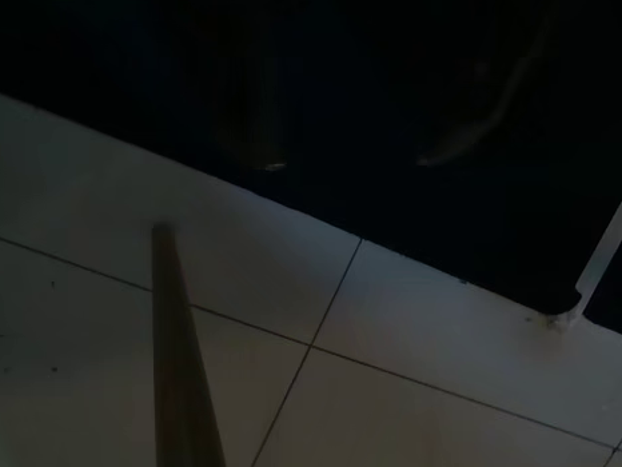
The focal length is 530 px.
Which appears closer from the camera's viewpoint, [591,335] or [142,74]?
[142,74]

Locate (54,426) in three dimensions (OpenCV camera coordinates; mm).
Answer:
(-371, 279, 763)

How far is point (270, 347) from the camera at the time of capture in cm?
76.3

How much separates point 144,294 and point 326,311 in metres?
0.251

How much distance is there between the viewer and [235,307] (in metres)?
0.738

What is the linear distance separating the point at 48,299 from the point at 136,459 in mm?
282

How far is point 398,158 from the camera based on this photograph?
696mm

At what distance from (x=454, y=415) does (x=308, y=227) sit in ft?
1.271

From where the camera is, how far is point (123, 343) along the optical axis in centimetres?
73.5

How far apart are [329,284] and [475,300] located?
21.8 cm

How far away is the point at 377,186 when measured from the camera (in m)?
0.705

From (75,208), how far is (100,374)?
9.52 inches

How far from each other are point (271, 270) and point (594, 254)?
46.8cm

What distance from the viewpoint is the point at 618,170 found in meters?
0.737

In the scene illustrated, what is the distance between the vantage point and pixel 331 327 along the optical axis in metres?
0.764

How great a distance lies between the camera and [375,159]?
2.275ft

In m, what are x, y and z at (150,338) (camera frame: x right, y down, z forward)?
(-0.224, 0.145, 0.736)

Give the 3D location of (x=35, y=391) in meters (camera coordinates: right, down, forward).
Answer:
(-0.389, 0.223, 0.743)

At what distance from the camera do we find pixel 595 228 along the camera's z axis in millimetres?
760
